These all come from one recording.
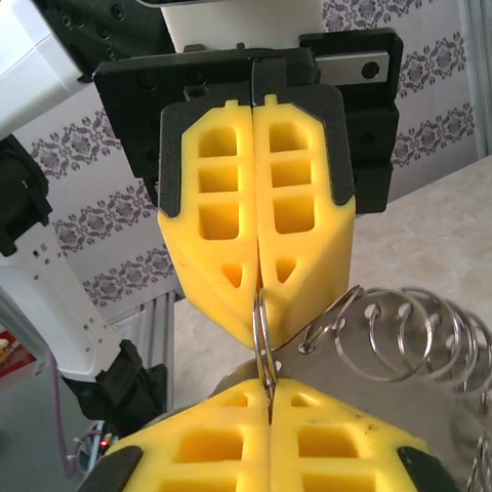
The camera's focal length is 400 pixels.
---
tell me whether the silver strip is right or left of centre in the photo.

right

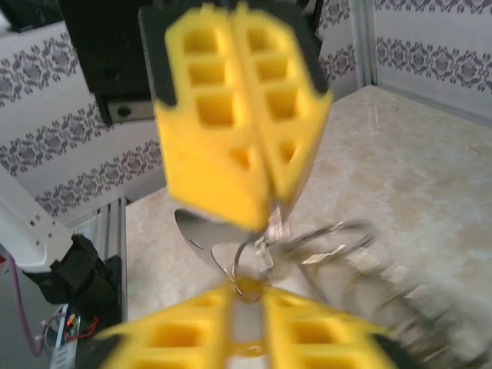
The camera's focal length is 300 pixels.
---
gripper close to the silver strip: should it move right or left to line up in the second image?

left

